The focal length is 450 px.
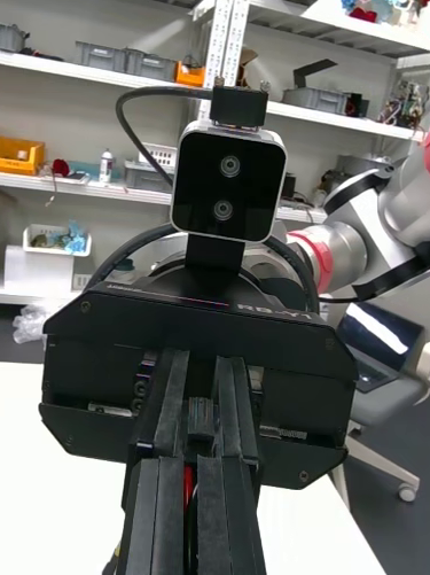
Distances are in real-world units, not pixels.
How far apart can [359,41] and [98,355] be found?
308.5 cm

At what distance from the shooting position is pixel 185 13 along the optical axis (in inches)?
101.26

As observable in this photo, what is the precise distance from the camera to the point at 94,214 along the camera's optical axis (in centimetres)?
277.2

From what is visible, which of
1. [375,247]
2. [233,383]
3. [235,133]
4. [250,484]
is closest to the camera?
[250,484]

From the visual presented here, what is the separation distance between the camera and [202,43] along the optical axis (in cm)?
254.7

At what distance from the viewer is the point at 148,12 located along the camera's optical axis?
252.3 centimetres

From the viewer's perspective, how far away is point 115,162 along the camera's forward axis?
8.849ft

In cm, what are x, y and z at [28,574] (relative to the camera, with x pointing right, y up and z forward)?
(-20.8, -31.9, 50.3)

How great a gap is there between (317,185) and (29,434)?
2866 mm

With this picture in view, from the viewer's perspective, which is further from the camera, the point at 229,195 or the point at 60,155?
the point at 60,155

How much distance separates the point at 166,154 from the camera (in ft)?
8.480

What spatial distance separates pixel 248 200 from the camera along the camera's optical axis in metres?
0.184

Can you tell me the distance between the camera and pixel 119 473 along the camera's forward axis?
0.670 metres

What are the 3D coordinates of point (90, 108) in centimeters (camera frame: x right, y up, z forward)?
(-74.6, 107.1, 261.7)

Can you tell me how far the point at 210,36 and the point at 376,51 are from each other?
1176 mm

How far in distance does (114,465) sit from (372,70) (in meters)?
3.077

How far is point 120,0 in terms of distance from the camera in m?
2.466

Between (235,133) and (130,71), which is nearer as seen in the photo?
(235,133)

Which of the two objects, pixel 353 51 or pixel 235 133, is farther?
pixel 353 51

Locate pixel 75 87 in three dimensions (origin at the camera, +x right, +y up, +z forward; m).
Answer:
(-0.819, 1.171, 2.554)

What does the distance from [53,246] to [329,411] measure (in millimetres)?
2600

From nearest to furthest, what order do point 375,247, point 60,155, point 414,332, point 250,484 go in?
point 250,484 < point 375,247 < point 414,332 < point 60,155

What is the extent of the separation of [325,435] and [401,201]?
28.7 cm
